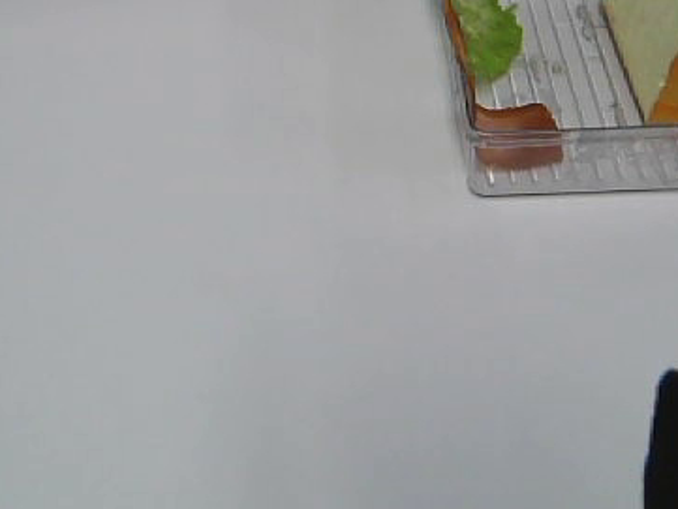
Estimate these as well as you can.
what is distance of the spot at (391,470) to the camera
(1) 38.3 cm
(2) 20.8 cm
1
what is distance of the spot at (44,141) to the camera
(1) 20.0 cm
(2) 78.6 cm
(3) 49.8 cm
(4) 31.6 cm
3
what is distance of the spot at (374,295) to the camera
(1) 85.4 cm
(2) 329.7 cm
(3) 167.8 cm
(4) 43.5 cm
4
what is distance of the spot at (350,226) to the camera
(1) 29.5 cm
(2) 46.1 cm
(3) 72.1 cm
2
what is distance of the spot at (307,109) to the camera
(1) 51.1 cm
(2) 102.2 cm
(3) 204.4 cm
1
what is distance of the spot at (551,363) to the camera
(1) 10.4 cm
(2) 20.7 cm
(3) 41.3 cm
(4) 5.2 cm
3
